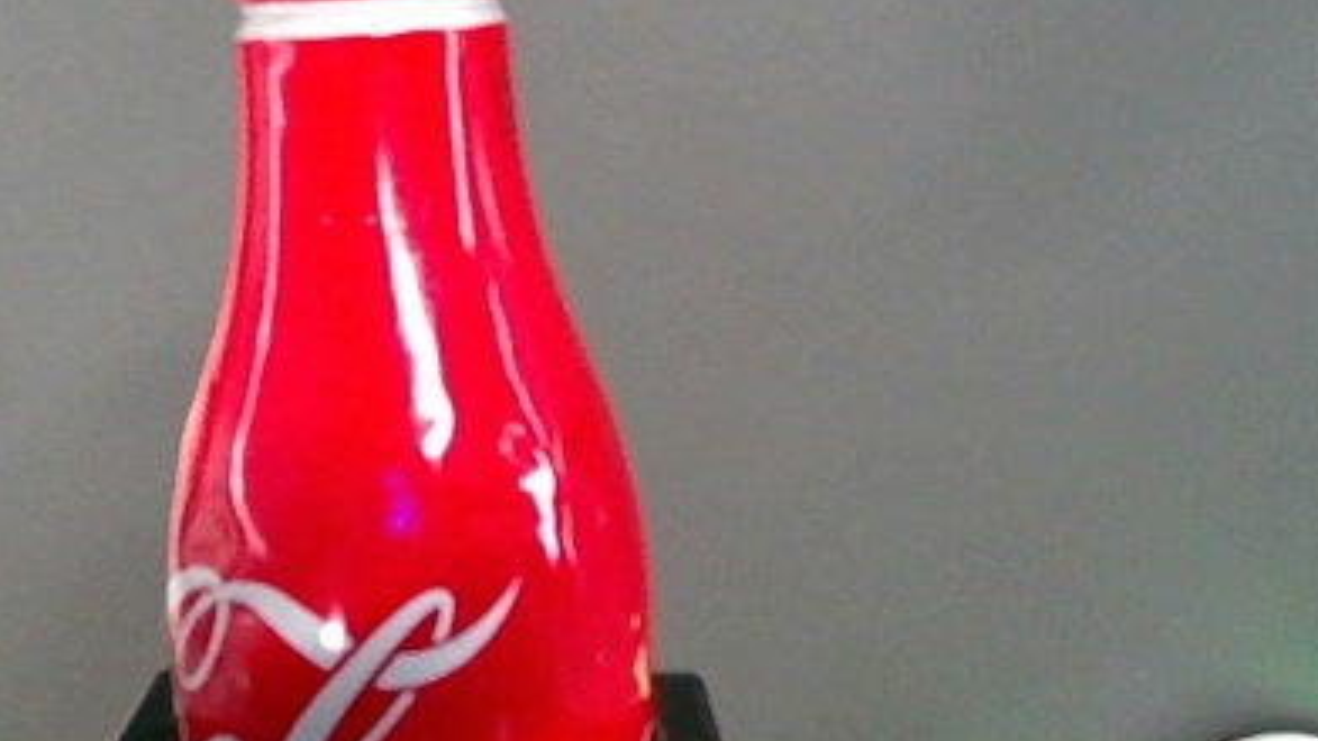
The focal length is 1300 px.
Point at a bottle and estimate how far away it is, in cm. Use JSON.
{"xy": [406, 601], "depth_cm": 12.1}
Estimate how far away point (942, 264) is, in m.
0.575
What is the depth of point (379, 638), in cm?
12.1
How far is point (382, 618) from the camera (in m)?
0.121
